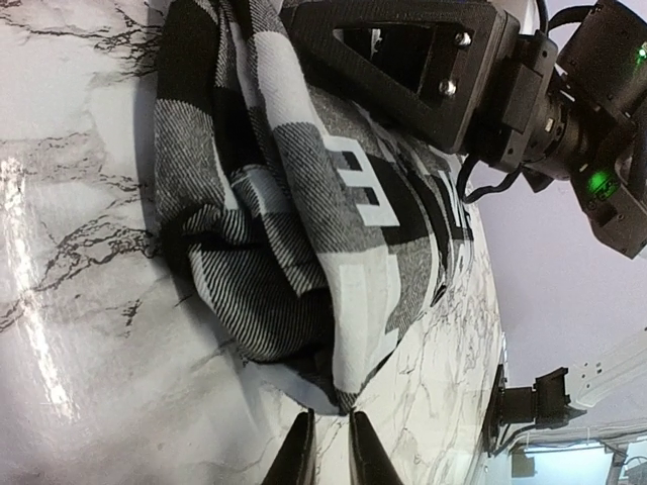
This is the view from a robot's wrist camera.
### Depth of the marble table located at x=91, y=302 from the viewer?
~7.2 cm

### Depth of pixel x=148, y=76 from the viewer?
~9.5 cm

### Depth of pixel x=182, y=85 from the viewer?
~8.6 cm

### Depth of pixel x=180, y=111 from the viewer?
~8.5 cm

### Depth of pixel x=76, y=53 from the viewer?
~7.2 cm

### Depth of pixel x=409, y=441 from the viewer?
~20.2 cm

